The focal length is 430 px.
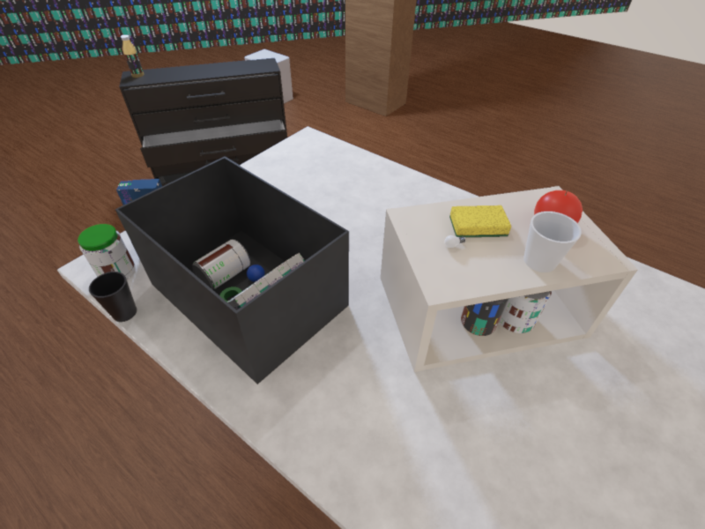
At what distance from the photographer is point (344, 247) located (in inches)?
31.73

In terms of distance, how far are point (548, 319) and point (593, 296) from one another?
10.2 cm

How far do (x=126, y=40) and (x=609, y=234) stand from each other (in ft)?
7.880

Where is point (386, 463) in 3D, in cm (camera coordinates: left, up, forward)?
(-5.7, -33.3, 71.3)

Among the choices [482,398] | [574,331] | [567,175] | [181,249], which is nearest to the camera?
[482,398]

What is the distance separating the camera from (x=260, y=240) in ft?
3.507

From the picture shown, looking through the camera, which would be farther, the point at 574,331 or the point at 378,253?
the point at 378,253

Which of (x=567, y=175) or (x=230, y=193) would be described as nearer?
(x=230, y=193)

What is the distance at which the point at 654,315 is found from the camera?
938 millimetres

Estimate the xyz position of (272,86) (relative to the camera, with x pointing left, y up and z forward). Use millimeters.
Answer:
(381, 849, 2034)

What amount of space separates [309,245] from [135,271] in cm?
44.2

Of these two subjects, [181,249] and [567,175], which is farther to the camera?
[567,175]

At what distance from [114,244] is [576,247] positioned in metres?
0.946

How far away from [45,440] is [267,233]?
1.072m

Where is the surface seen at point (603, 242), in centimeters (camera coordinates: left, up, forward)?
(-46.9, 4.2, 79.6)

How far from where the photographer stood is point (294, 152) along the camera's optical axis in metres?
1.395

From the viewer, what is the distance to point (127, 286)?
0.872 meters

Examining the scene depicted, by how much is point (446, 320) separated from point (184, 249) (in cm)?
62.3

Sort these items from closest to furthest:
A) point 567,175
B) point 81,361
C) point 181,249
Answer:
point 181,249 → point 81,361 → point 567,175

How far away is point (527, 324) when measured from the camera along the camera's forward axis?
852 millimetres

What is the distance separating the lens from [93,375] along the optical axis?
153.5cm

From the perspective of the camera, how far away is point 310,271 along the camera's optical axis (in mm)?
757

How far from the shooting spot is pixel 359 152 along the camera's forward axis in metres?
1.395
